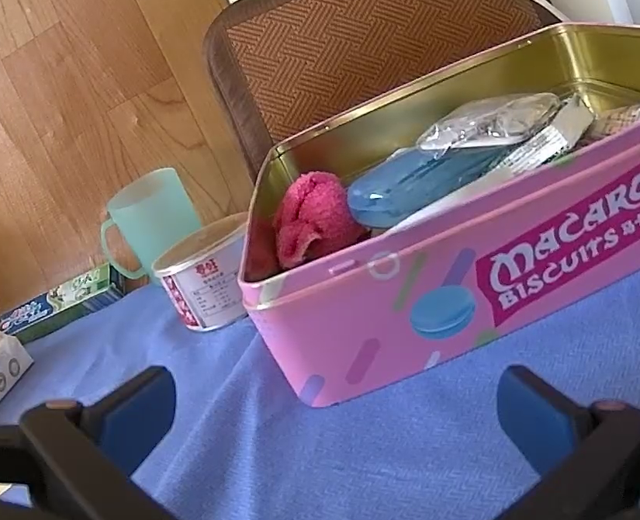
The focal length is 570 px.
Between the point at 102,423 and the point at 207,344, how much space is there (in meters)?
0.28

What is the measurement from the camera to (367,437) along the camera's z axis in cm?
23.5

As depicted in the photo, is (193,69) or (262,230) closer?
(262,230)

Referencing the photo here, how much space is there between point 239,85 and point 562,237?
1.410 ft

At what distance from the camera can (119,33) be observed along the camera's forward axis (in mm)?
572

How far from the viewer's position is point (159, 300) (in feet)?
1.74

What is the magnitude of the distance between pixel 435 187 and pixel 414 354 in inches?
5.14

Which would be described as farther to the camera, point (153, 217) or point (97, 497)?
point (153, 217)

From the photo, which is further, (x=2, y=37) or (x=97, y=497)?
(x=2, y=37)

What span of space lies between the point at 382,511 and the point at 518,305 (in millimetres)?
108

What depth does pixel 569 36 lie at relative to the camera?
47.0cm

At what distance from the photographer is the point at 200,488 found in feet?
0.79

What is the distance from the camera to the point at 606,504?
67 mm

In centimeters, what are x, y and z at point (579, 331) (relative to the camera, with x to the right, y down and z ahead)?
(11.1, 3.1, 22.9)

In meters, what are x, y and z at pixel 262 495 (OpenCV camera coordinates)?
(-0.024, 0.097, 0.224)

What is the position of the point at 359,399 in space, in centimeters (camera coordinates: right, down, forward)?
(1.8, 6.4, 26.0)

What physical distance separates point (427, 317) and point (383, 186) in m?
0.13

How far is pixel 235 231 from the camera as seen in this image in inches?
15.58

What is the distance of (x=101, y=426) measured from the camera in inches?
3.88

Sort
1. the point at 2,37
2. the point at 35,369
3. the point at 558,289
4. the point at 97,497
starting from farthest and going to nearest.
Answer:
the point at 2,37
the point at 35,369
the point at 558,289
the point at 97,497

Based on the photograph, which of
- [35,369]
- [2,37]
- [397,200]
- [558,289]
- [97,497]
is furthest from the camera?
[2,37]

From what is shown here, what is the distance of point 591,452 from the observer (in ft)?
0.24

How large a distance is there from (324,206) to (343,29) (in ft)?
0.89
